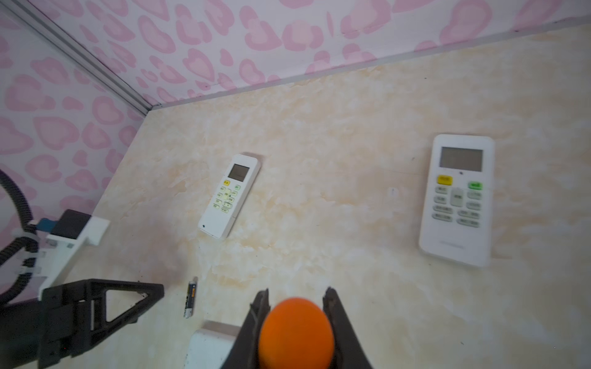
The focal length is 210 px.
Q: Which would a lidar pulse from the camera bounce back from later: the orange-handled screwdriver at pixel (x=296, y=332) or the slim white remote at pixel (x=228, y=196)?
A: The slim white remote
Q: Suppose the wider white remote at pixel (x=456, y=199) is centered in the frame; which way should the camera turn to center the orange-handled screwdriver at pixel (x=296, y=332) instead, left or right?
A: Left
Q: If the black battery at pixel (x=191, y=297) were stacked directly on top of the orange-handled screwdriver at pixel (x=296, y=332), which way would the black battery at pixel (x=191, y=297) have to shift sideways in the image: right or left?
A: Right
